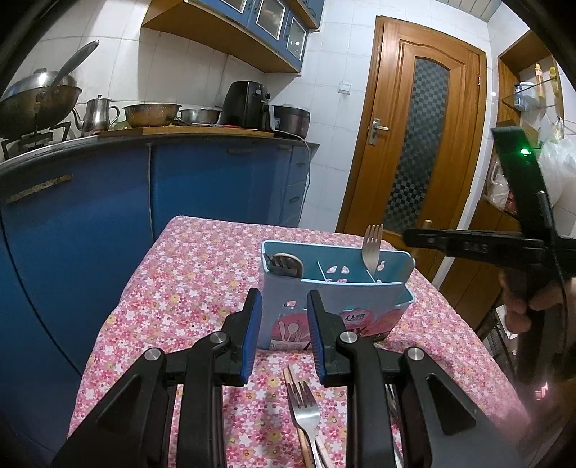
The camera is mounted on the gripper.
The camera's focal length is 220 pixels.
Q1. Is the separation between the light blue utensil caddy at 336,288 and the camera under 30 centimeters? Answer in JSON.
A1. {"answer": true}

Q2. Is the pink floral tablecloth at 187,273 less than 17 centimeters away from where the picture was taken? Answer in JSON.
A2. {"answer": false}

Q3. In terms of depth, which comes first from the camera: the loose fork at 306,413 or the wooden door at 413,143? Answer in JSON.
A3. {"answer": "loose fork"}

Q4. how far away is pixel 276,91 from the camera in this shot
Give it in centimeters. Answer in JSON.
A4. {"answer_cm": 139.4}

